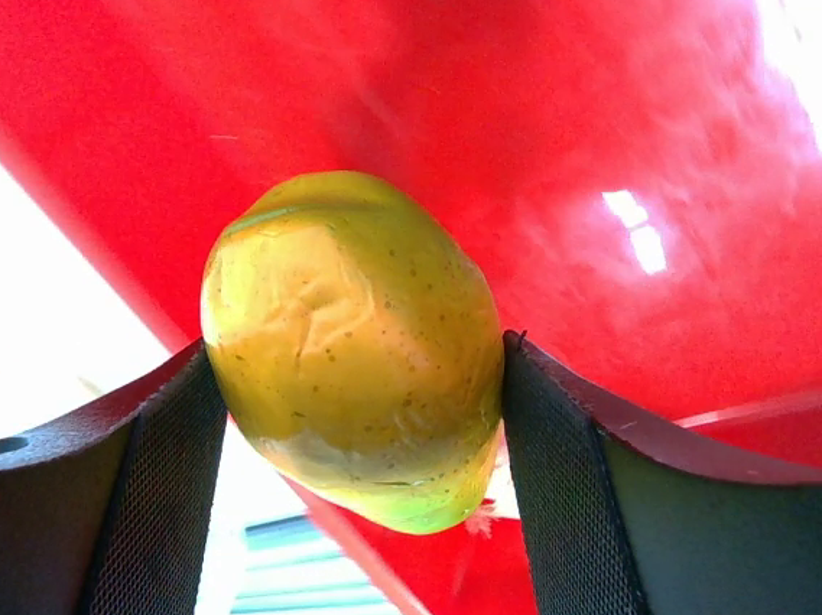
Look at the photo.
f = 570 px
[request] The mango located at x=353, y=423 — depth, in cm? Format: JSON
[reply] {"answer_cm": 11.6}
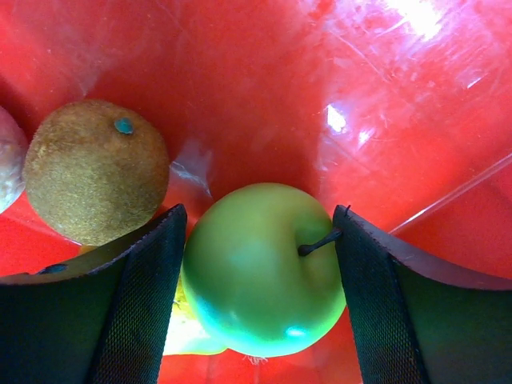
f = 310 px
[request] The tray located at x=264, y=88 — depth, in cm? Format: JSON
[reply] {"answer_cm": 13.9}
